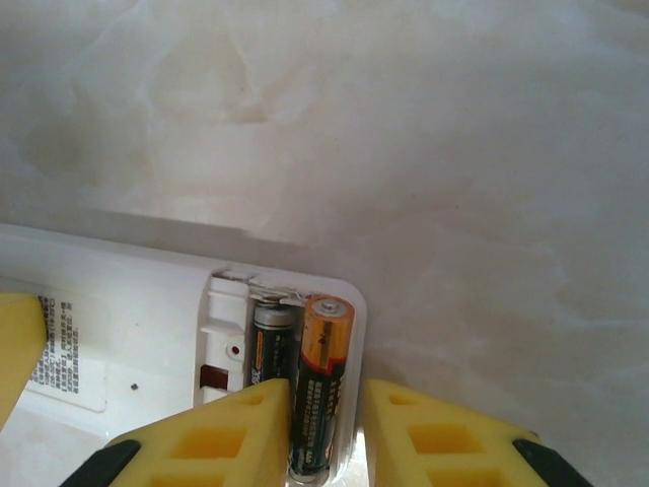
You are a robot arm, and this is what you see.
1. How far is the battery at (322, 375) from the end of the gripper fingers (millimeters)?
10 millimeters.
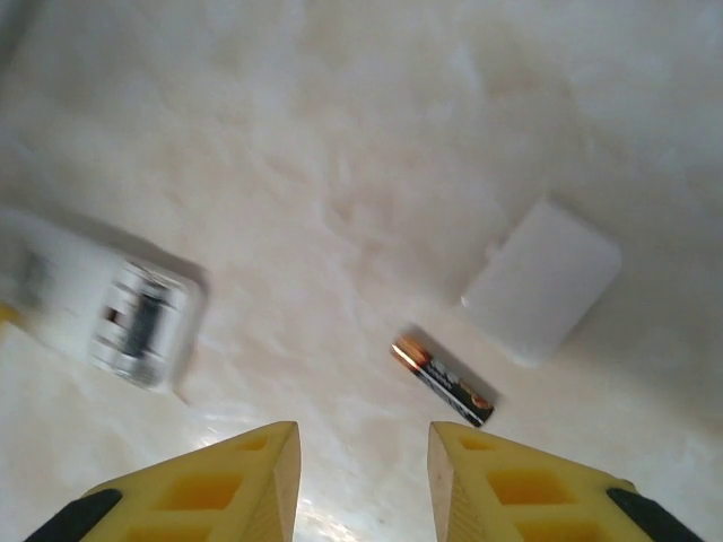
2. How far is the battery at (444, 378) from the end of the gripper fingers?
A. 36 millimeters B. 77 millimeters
B.
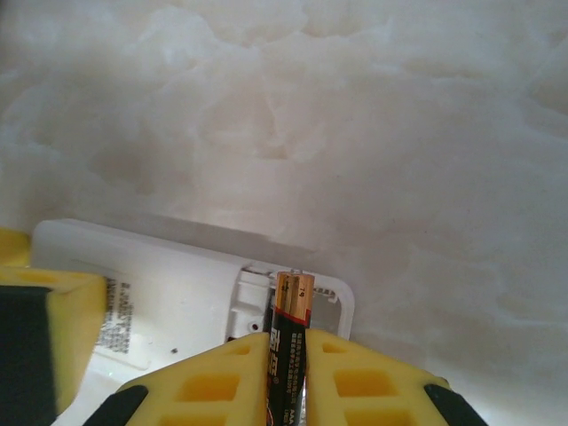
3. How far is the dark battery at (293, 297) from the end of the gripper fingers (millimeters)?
16 millimeters.
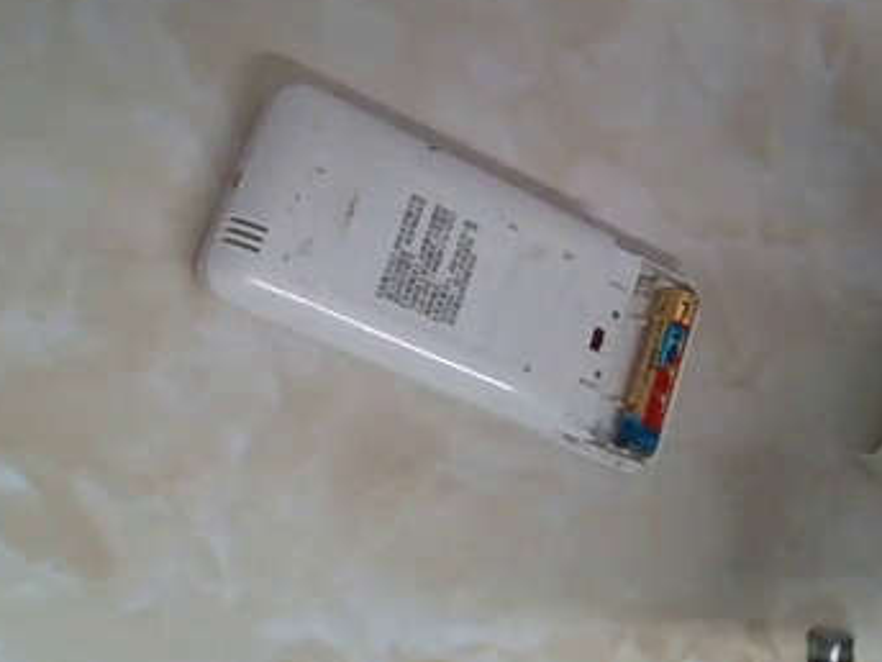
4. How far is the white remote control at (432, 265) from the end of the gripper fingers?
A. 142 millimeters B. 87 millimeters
A.
